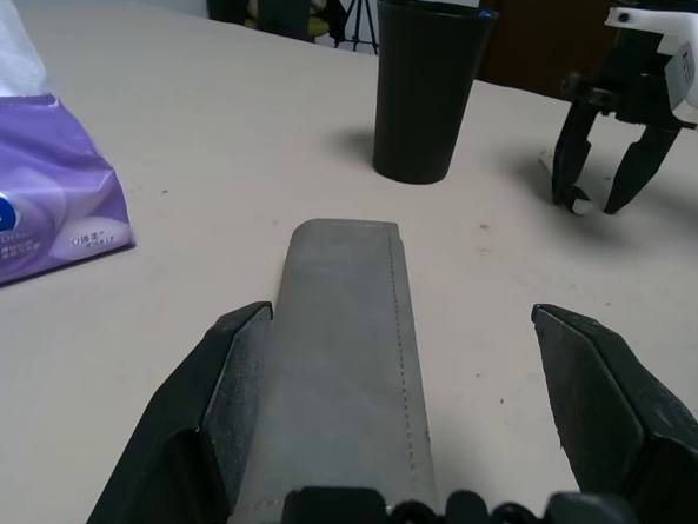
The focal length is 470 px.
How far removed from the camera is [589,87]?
276mm

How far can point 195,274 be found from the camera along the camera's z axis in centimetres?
23.6

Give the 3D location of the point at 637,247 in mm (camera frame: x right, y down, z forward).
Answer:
(189, -9, 296)

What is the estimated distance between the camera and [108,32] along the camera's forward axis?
69.8cm

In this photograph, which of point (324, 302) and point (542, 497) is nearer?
point (542, 497)

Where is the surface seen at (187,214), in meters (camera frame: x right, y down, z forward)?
(-0.098, -0.029, 0.284)

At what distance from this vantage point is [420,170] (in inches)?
13.38

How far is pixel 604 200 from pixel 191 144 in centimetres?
33.1

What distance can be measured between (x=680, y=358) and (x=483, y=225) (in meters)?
0.134

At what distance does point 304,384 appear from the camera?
0.151 meters

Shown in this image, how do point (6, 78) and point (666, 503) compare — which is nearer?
point (666, 503)

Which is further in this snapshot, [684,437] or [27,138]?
[27,138]

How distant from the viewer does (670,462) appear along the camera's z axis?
0.226ft

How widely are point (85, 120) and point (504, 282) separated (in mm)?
367

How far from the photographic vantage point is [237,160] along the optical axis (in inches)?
13.98

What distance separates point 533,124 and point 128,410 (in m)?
0.488

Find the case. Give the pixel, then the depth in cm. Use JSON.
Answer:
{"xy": [341, 336], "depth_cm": 17.1}

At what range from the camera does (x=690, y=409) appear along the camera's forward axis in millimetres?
187
